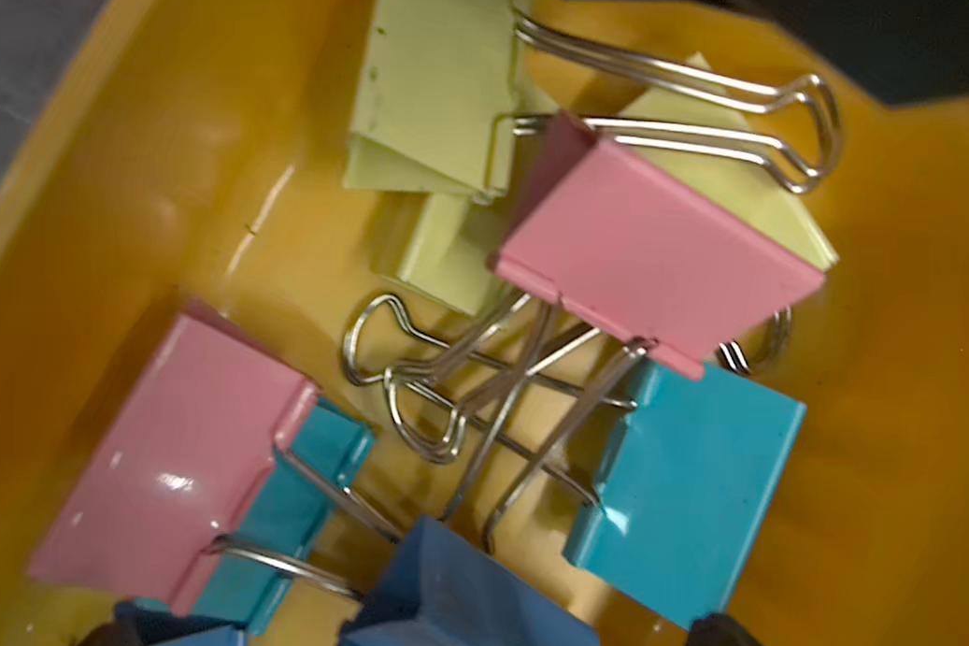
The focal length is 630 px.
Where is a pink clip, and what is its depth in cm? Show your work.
Pixel: (621, 248)
Edge pixels: (525, 191), (761, 321)
Apparent span = sqrt((761 - 525)**2 + (321 - 191)**2) = 269 px
Actual span ~ 5.0 cm
Distance = focal length * actual span / apparent span = 630 * 5.0 / 269 = 11.7 cm
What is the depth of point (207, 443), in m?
0.117
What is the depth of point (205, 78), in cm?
11.0
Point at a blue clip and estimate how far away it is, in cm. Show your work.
Pixel: (696, 451)
Edge pixels: (636, 600), (729, 372)
Apparent span = sqrt((729 - 636)**2 + (600 - 372)**2) = 246 px
Actual span ~ 5.0 cm
Distance = focal length * actual span / apparent span = 630 * 5.0 / 246 = 12.8 cm
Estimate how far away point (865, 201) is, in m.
0.137
